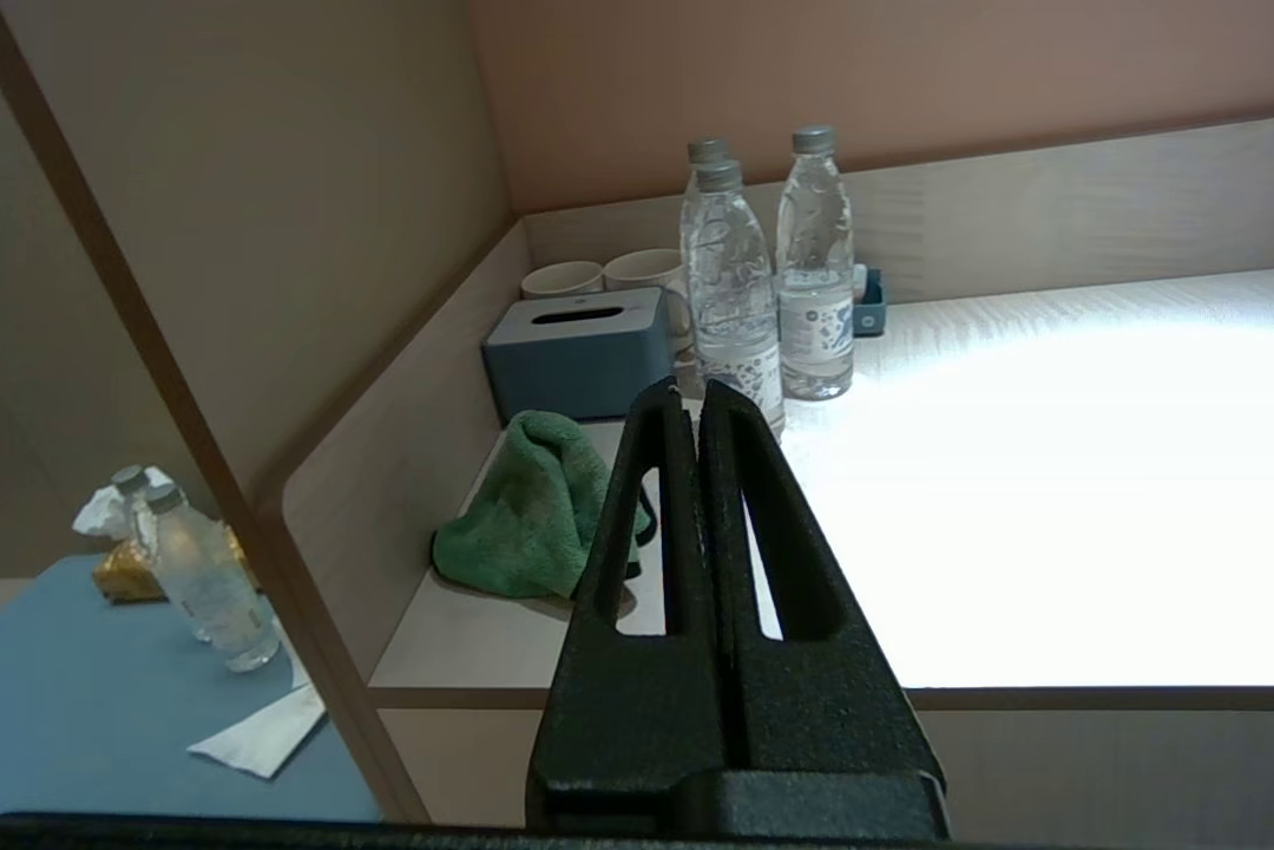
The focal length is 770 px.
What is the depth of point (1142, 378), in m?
0.649
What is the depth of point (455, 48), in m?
0.722
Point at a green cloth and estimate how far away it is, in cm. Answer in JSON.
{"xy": [532, 509], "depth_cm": 53.8}
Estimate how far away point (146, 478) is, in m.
0.839
